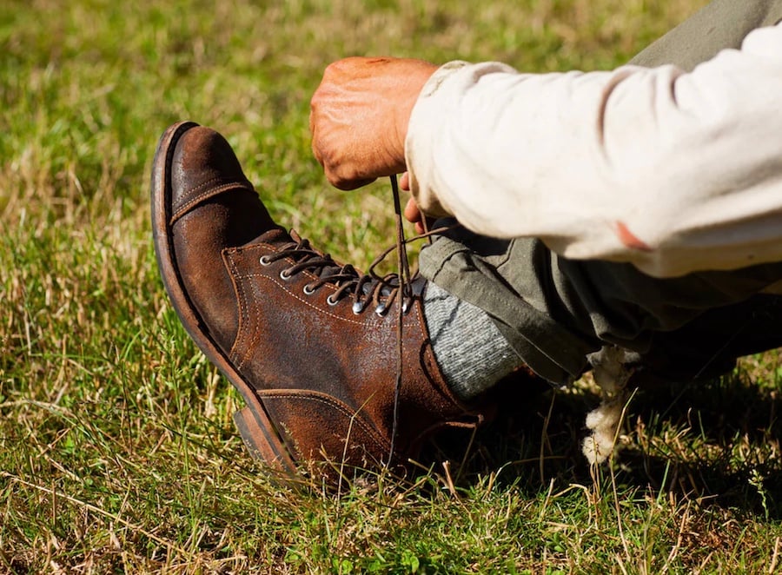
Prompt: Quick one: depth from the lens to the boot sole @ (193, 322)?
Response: About 110.4 centimeters

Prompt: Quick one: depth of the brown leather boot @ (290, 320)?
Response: About 108.3 centimeters

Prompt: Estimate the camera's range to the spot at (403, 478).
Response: About 107.6 centimeters

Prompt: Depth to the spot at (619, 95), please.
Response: About 82.7 centimeters

